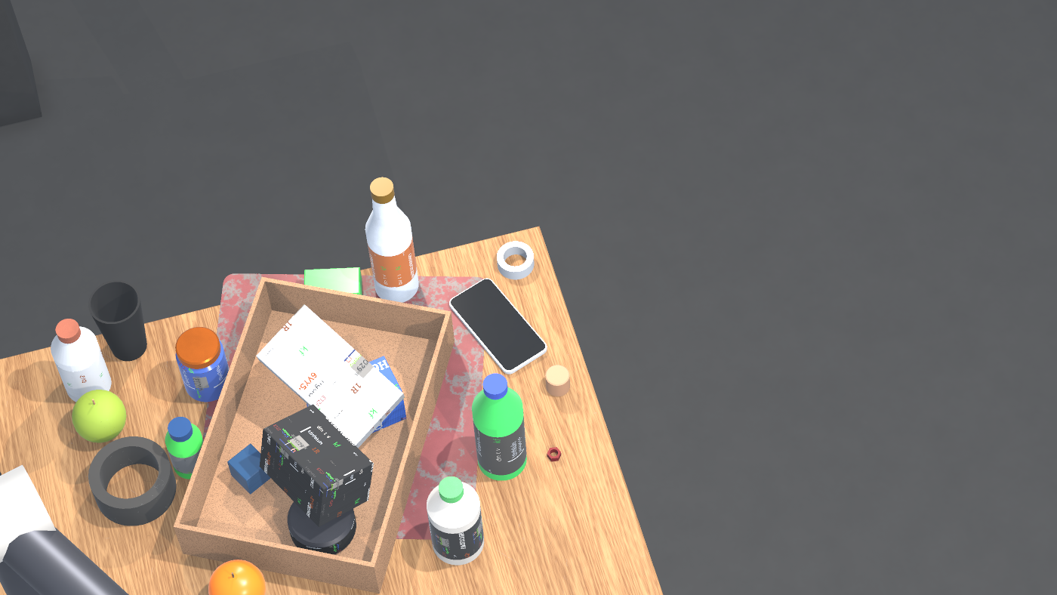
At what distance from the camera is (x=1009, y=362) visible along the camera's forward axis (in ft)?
13.033

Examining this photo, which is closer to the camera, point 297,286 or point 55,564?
point 55,564

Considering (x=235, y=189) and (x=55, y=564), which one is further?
(x=235, y=189)

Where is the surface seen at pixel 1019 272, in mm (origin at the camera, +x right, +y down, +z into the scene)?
(849, -44, 4068)

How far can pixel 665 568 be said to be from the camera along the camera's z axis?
149.18 inches

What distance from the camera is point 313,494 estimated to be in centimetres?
290.7

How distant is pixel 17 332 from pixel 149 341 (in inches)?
38.71

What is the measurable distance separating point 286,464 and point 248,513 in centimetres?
12.4

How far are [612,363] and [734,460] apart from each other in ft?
0.900

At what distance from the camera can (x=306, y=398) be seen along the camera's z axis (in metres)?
2.989

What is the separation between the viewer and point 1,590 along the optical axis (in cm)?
297.6

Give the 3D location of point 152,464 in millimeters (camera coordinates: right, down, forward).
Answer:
(-488, 217, 3055)

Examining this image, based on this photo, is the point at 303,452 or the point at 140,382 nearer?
the point at 303,452

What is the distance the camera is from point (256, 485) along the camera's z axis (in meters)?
3.029

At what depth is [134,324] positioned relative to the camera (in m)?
3.078

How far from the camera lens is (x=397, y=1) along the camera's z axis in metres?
4.446

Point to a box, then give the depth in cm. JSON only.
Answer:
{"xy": [331, 375], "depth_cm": 299.4}

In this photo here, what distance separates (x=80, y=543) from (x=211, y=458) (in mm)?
197

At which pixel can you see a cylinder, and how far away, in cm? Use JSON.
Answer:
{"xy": [557, 380], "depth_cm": 307.6}
